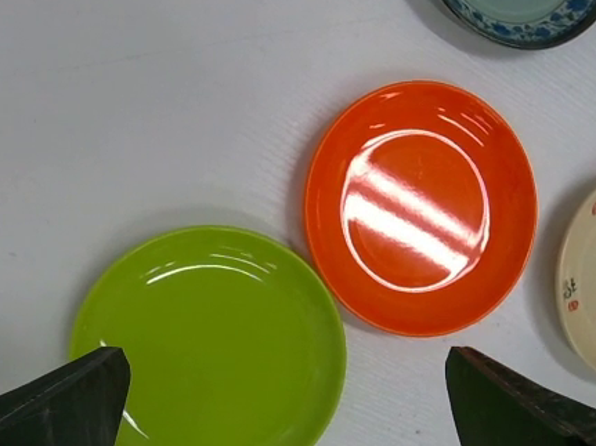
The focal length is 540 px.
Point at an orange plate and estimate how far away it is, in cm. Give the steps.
Location: (422, 202)
Endpoints: (421, 82), (421, 336)
Span in the image = 336 - 82 = 254 px
Real span: about 15.0 cm
Depth = focal length * real span / span in the image = 540 * 15.0 / 254 = 31.9 cm
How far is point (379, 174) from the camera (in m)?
0.324
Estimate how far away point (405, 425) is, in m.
0.344
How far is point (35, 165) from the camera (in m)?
0.280
